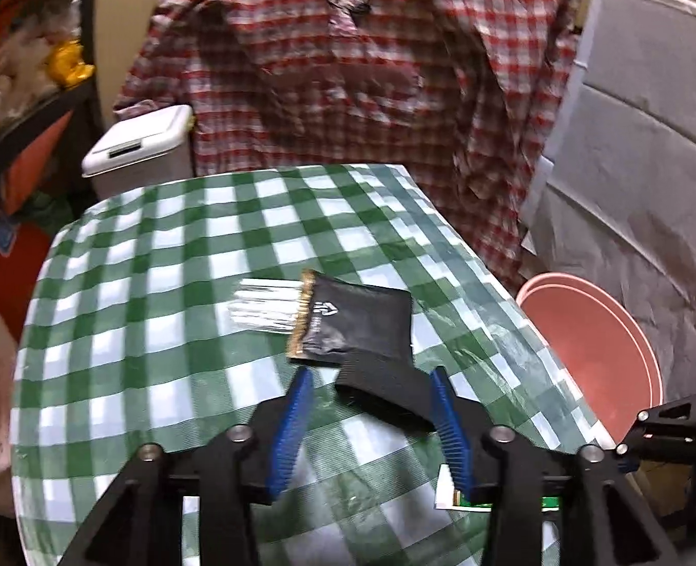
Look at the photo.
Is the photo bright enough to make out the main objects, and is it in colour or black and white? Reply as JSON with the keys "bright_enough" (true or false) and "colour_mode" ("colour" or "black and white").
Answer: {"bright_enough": true, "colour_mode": "colour"}
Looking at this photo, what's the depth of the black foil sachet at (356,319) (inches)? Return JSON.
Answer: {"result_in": 8.7}
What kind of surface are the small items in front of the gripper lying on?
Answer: They are lying on a table covered with a green and white checked cloth.
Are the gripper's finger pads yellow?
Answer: No, they are blue.
